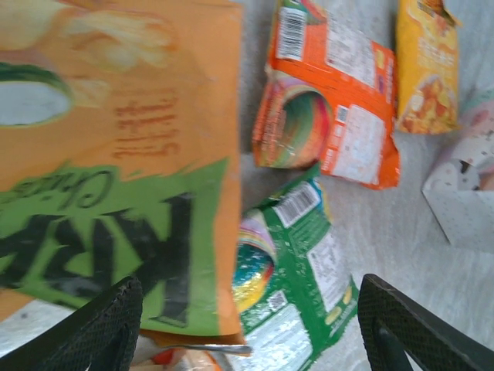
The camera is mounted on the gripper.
Operator: Tell me which is farther from the gripper's fingertips, the orange packet at pixel <332, 86> or the yellow-orange chips packet at pixel <426, 28>.
A) the yellow-orange chips packet
B) the orange packet
Robot: A)
Operator: Select whichever is farther from the gripper's fingertips, the green packet at pixel <306, 308> or the bag at pixel <120, 183>.
A) the green packet
B) the bag
Robot: A)
